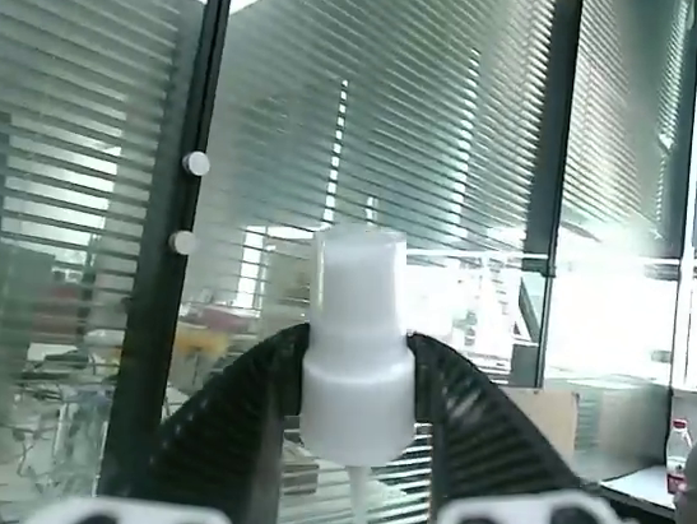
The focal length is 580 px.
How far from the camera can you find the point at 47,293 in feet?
1.976

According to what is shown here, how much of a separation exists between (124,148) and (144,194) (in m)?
0.054

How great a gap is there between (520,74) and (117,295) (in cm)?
88.6

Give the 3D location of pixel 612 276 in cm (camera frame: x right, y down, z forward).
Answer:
(65.2, 3.4, 142.8)

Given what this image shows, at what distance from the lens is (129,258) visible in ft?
2.142

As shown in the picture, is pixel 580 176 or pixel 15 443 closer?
pixel 15 443

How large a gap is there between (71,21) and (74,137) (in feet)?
0.396

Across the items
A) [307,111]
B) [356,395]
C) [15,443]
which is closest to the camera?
[356,395]

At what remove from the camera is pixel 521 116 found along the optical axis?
115.8cm

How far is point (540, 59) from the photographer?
1.197 m

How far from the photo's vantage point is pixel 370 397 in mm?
118

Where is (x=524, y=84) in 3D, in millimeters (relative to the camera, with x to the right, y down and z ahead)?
(356, -359, 1158)

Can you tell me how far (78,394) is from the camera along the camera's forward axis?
2.050 ft

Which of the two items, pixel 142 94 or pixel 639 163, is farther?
pixel 639 163

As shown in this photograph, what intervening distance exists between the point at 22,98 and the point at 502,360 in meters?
0.916

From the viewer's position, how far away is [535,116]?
1.189 meters

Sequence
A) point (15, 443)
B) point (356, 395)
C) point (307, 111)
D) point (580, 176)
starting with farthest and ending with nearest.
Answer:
point (580, 176) > point (307, 111) > point (15, 443) > point (356, 395)

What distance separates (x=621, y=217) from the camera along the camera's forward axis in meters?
1.449

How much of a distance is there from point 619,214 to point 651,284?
26.6cm

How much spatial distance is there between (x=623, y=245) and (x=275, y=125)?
1058 millimetres

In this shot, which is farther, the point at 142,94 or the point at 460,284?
the point at 460,284

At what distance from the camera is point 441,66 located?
996 mm

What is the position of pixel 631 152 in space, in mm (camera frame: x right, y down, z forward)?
(725, -281, 1470)
